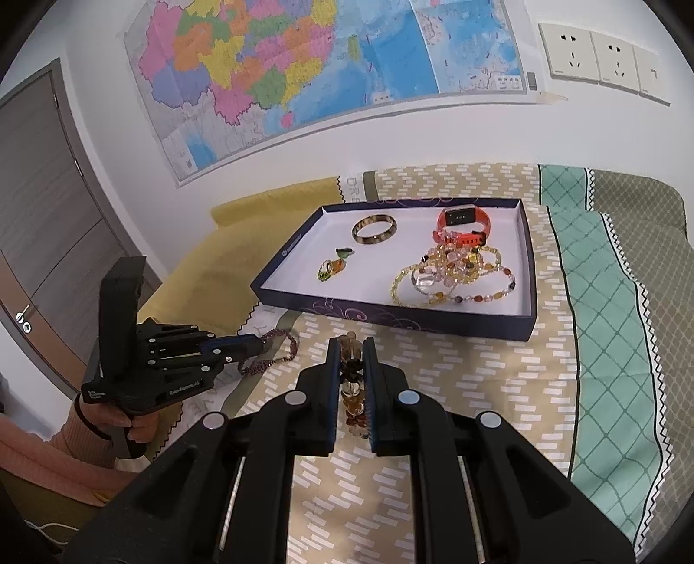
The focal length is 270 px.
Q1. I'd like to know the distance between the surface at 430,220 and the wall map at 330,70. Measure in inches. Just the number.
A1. 11.6

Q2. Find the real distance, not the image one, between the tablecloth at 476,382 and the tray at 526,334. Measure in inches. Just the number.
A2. 2.1

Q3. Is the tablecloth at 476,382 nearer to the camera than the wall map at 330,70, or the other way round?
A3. tablecloth

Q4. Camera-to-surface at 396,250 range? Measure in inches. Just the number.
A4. 12.4

